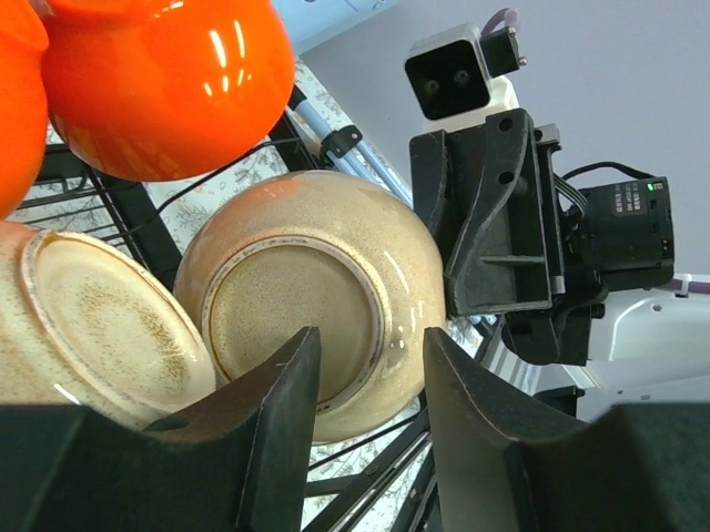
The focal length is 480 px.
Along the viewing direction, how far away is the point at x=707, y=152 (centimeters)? 56 centimeters.
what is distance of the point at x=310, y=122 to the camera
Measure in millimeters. 584 millimeters.
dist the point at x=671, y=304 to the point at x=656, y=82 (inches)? 15 inches.
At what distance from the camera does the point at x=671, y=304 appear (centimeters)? 32 centimeters.
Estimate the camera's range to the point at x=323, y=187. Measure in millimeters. 173 millimeters.
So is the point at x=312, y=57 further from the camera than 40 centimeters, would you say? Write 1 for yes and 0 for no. 1
